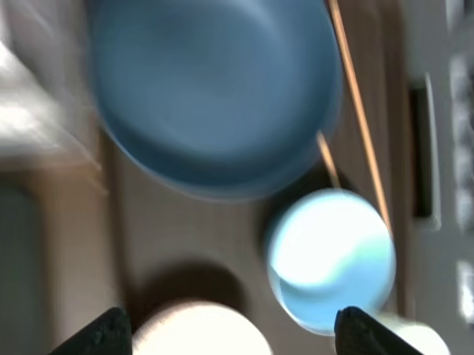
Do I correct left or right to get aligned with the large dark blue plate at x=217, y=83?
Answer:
left
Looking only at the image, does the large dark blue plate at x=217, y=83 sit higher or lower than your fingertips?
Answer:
higher
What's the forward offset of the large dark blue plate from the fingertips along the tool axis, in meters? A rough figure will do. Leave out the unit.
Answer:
0.26
